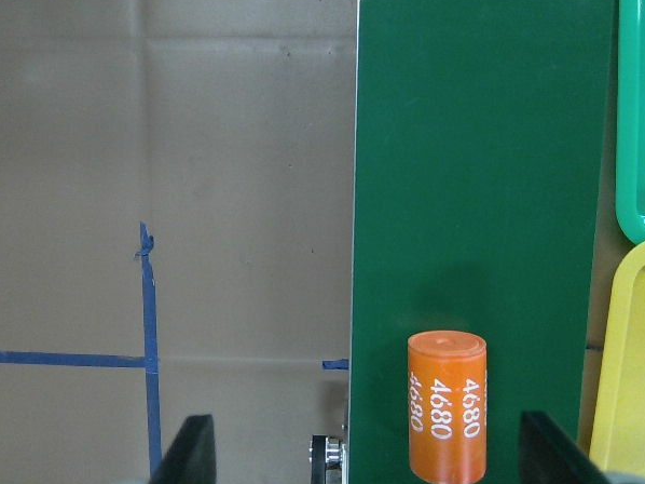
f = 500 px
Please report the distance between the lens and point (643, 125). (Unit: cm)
35.7 cm
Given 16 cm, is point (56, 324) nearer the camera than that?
no
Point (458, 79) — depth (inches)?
11.6 in
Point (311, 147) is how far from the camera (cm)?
37.5 cm
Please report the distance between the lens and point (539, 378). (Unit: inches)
12.4 in
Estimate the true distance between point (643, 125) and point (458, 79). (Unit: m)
0.166 m
